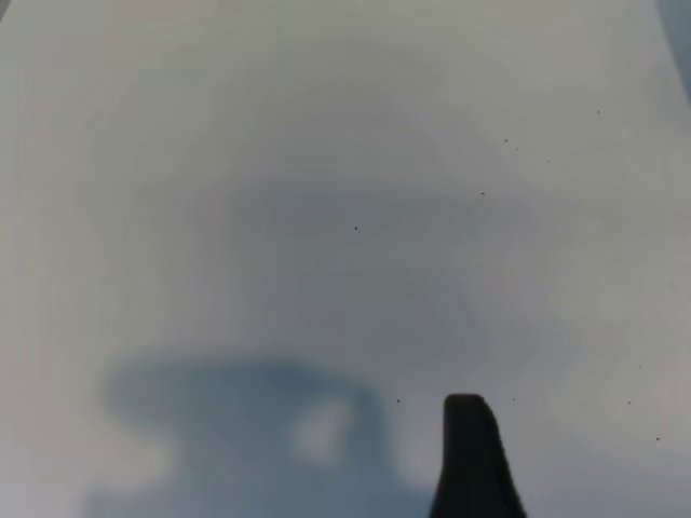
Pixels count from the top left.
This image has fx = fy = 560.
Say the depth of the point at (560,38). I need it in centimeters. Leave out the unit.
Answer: 26.3
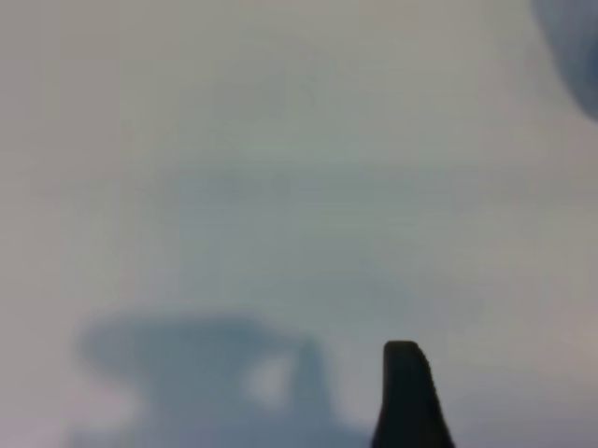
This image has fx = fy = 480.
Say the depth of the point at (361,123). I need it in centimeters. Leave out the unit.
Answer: 24.4
